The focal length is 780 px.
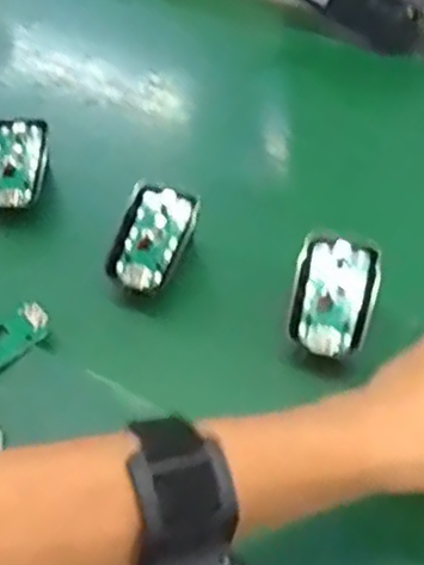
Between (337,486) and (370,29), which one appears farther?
(370,29)

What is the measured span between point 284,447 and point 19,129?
13.28 inches

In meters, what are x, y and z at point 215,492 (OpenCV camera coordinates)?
(0.001, 0.073, 0.281)

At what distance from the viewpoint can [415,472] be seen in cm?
31.2

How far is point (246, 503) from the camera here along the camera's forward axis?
29.3cm

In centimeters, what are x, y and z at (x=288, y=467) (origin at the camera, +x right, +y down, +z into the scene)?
(2.8, 6.7, 29.4)

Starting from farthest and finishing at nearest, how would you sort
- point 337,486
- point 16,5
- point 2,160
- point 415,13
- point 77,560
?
point 16,5, point 415,13, point 2,160, point 337,486, point 77,560

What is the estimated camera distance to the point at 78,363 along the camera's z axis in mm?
485

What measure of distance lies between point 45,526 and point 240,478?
7.0 centimetres

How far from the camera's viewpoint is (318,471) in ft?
0.974

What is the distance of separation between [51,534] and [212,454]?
0.061m

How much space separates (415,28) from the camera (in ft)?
2.035

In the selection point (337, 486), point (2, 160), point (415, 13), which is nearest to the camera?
point (337, 486)

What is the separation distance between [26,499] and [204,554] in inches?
2.72

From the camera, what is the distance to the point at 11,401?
0.454 meters

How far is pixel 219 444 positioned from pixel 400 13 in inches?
17.50

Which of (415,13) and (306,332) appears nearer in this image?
(306,332)

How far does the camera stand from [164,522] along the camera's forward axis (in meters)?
0.272

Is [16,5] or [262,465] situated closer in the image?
[262,465]

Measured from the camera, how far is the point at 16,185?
1.721ft

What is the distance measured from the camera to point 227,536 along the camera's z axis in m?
0.293

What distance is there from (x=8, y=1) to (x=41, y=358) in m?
0.582

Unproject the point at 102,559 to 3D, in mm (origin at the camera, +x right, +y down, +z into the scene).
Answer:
(-38, 95, 279)
